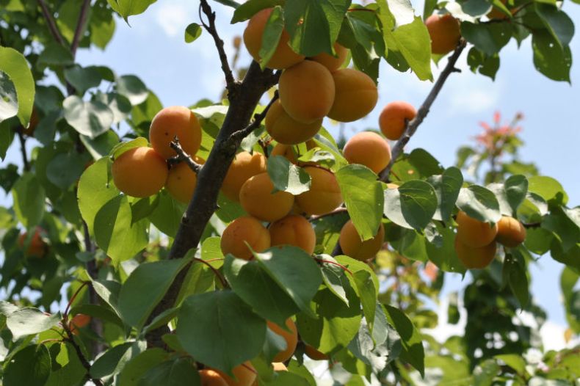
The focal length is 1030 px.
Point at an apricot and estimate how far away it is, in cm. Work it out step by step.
Pixel: (307, 91)
Opposite edges: (305, 60), (308, 122)
Apparent size = sqrt((308 - 305)^2 + (122 - 60)^2) = 62 px
True size: about 4.8 cm
Depth = focal length * true size / apparent size = 1030 * 4.8 / 62 = 79.7 cm
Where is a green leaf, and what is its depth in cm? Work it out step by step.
Pixel: (219, 329)
Opposite edges: (179, 312), (261, 347)
Apparent size = sqrt((261 - 179)^2 + (347 - 312)^2) = 89 px
True size: about 6.1 cm
Depth = focal length * true size / apparent size = 1030 * 6.1 / 89 = 70.6 cm
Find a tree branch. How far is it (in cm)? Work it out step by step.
Pixel: (212, 180)
Opposite edges: (148, 343), (258, 66)
Apparent size = sqrt((258 - 148)^2 + (343 - 66)^2) = 298 px
True size: about 24.3 cm
Depth = focal length * true size / apparent size = 1030 * 24.3 / 298 = 84.0 cm
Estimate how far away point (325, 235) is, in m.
1.103
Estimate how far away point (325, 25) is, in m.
0.758
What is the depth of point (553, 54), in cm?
119.1
